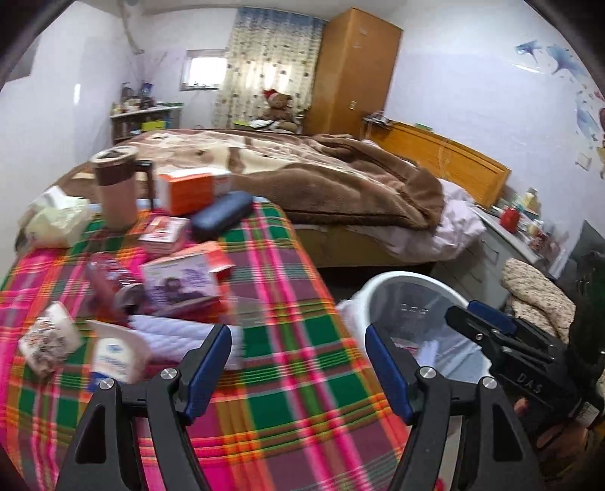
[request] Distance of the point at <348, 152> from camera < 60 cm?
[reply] no
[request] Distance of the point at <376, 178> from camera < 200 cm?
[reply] yes
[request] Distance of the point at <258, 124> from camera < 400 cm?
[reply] yes
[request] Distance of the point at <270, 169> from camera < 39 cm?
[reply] no
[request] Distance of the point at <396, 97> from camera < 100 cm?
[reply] no
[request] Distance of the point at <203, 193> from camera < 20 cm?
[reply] no
